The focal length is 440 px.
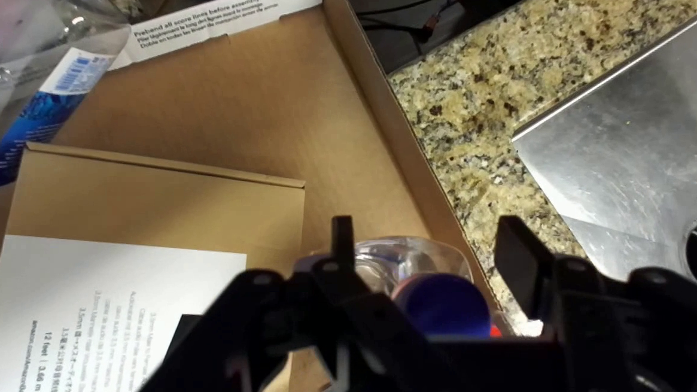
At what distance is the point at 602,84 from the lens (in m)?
0.576

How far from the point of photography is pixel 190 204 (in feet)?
0.899

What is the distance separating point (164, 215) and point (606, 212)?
20.36 inches

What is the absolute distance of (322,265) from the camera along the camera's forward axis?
0.405 ft

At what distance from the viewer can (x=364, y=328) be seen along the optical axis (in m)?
0.090

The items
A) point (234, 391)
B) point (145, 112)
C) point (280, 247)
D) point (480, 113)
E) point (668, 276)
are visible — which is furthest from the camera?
point (480, 113)

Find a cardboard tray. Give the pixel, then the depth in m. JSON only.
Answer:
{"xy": [251, 94], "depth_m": 0.335}

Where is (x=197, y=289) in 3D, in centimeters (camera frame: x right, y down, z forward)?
(-9.3, 5.7, 26.8)

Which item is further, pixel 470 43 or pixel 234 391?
pixel 470 43

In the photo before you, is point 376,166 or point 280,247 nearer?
point 280,247

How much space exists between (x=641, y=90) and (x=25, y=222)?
0.684 meters

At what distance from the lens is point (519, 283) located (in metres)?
0.146

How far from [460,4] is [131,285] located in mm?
1377

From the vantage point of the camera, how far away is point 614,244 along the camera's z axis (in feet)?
1.775

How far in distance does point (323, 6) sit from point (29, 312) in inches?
11.34

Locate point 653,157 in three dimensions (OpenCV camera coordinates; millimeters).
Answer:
(397, -51, 572)

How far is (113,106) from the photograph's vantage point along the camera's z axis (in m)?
0.317

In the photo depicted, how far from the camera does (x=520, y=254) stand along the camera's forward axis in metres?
0.145
